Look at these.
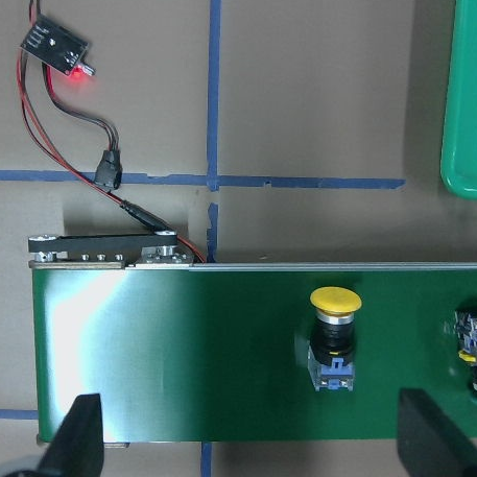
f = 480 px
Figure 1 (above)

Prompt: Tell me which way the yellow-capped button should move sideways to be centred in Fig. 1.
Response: Left.

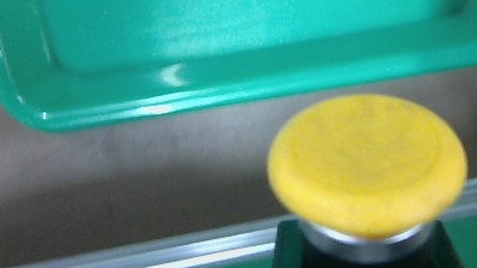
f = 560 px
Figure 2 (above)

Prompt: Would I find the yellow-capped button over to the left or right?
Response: Right.

